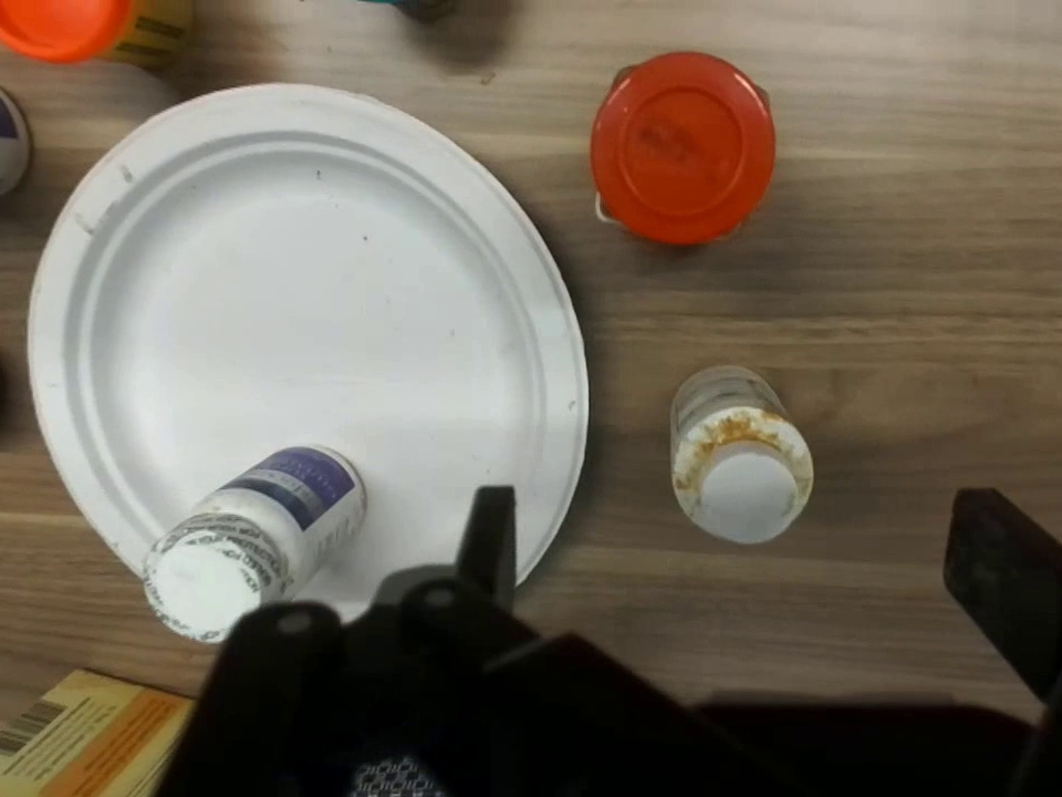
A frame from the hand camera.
Judging by the image, how wide do you think the spice jar at pixel (684, 128) is (m)? Just the number.
0.043

How much is the distance from the white plate at pixel (300, 291) to the spice jar at pixel (684, 128) (m)? Just the number.
0.185

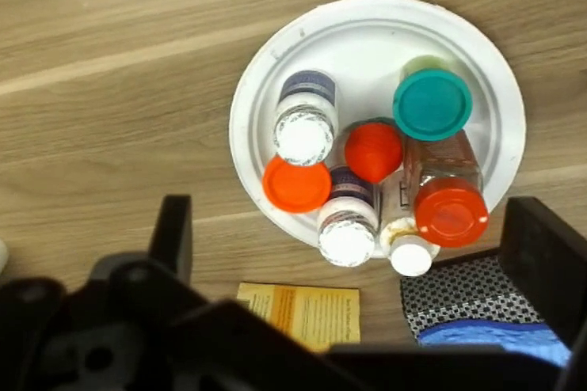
Judging by the image, how wide do you think the white bottle at pixel (305, 130) is (m)? Just the number.
0.041

How much is the distance from the plate at pixel (361, 35) to the white bottle at pixel (305, 130) (m)? Just the number.
0.097

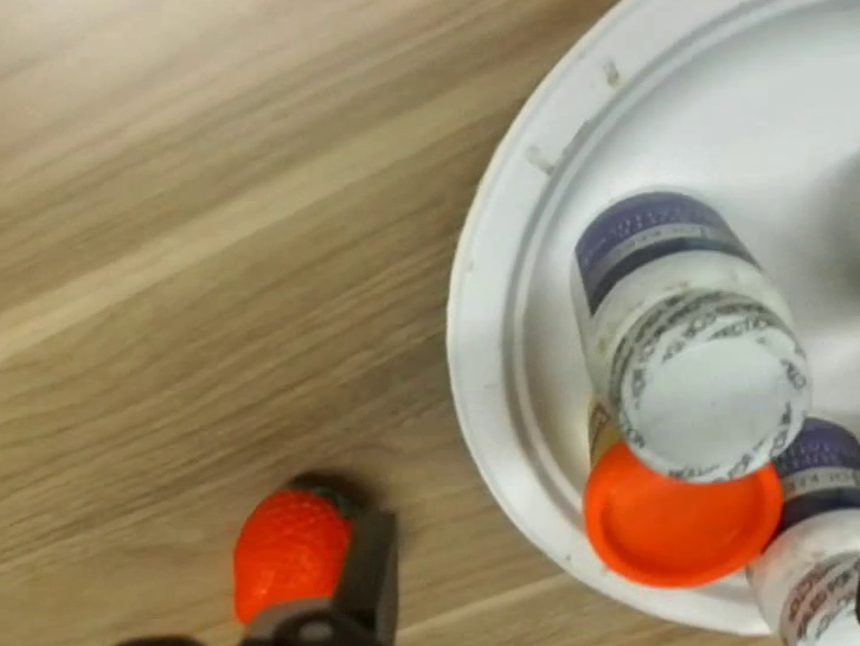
How much is the distance from the plate at pixel (730, 97) to the strawberry at pixel (293, 539) (m)? Just the number.
0.173

